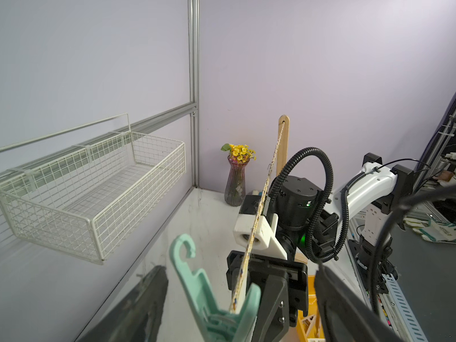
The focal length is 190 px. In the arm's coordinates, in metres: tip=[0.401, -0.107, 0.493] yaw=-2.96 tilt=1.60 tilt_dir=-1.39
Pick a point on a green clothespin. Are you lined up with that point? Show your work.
Green clothespin: at (226, 327)
Where the gripper would land if lowered straight down: (241, 297)
Error right in the picture ~ -0.008 m
Error up in the picture ~ -0.009 m
Picture right, in the arm's axes = (cos(yaw), sin(yaw)) = (cos(-2.96), sin(-2.96)) = (-0.984, -0.181)
Picture up, in the arm's axes = (-sin(yaw), cos(yaw)) = (0.181, -0.984)
Move = error right * picture right + error up * picture up = -0.008 * (-0.984, -0.181) + (-0.009) * (0.181, -0.984) = (0.006, 0.010) m
Target = tip + move = (0.401, -0.107) + (0.006, 0.010) = (0.407, -0.097) m
Distance to move = sqrt(0.006**2 + 0.010**2) = 0.012 m
Lined up (within 0.02 m)? 0.012 < 0.02, so yes
